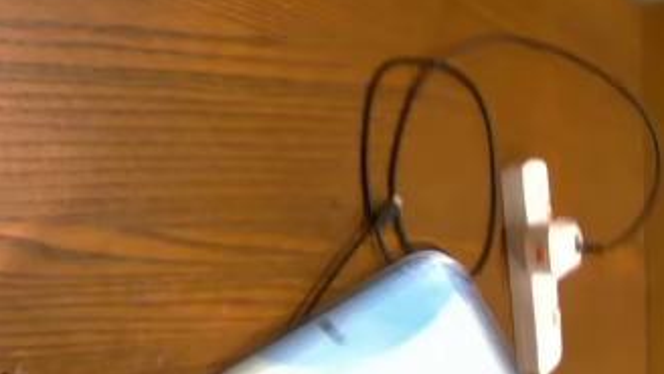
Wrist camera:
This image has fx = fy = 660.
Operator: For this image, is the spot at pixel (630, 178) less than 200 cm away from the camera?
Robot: Yep.
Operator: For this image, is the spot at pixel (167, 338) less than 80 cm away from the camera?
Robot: Yep.
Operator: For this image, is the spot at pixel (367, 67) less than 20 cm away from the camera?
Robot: Nope.
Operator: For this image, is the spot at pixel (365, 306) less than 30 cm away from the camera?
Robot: Yep.
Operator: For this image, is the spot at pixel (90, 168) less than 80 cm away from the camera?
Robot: Yep.
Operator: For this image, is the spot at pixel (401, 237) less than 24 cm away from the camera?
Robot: Nope.
